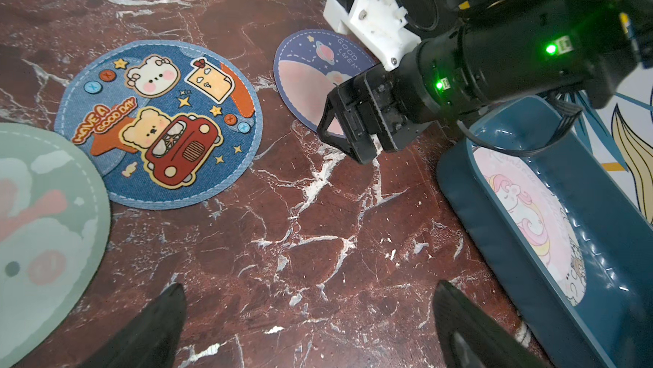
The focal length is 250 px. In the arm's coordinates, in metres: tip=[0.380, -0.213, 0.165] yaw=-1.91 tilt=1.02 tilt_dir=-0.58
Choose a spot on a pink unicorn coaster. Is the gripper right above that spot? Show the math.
Pink unicorn coaster: pixel (531, 205)
Spot straight below the gripper: (248, 294)
Gap right in the picture ≈ 0.388 m
Gap up in the picture ≈ 0.104 m
Picture right, in the arm's axes = (cos(yaw), sin(yaw)) = (cos(-1.91), sin(-1.91)) = (-0.333, -0.943)
Picture up, in the arm's axes = (-sin(yaw), cos(yaw)) = (0.943, -0.333)
Move = gap right × picture right + gap up × picture up = 0.388 × (-0.333, -0.943) + 0.104 × (0.943, -0.333) = (-0.031, -0.401) m
Target = tip + move = (0.380, -0.213) + (-0.031, -0.401) = (0.349, -0.614) m
Distance to move = √((-0.031)² + (-0.401)²) = 0.402 m
Lined up (within 0.02 m)? 0.402 ≥ 0.02, so no
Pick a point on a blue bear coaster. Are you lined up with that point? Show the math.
Blue bear coaster: pixel (162, 122)
Spot straight below the gripper: (248, 294)
Gap right in the picture ≈ -0.101 m
Gap up in the picture ≈ 0.142 m
Picture right, in the arm's axes = (cos(yaw), sin(yaw)) = (cos(-1.91), sin(-1.91)) = (-0.333, -0.943)
Picture up, in the arm's axes = (-sin(yaw), cos(yaw)) = (0.943, -0.333)
Move = gap right × picture right + gap up × picture up = -0.101 × (-0.333, -0.943) + 0.142 × (0.943, -0.333) = (0.168, 0.048) m
Target = tip + move = (0.380, -0.213) + (0.168, 0.048) = (0.548, -0.165) m
Distance to move = √(0.168² + 0.048²) = 0.175 m
Lined up (within 0.02 m)? 0.175 ≥ 0.02, so no
